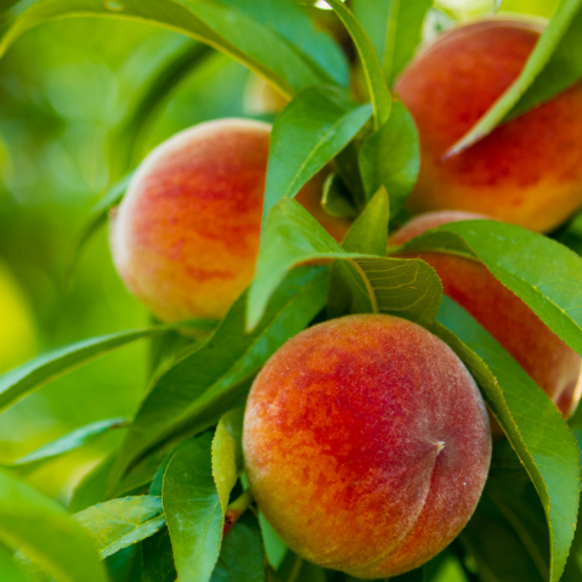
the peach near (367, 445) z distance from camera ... 29 centimetres
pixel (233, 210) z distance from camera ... 36 centimetres
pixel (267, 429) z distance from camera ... 30 centimetres
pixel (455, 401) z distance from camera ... 30 centimetres
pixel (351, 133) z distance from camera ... 32 centimetres
